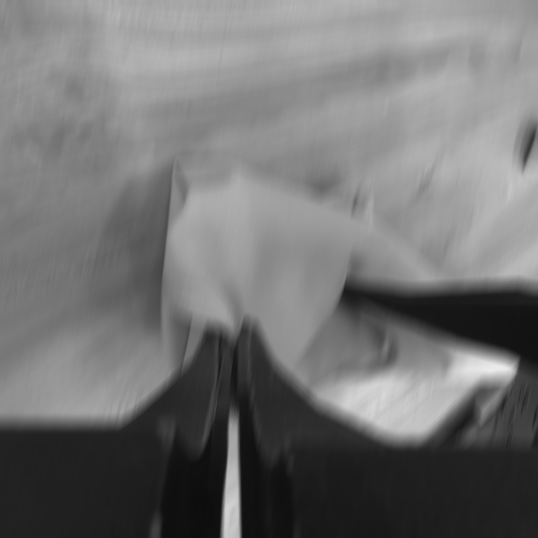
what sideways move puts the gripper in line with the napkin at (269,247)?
12 millimetres to the right
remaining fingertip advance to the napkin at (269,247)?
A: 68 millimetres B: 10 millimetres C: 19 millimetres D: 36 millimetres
D
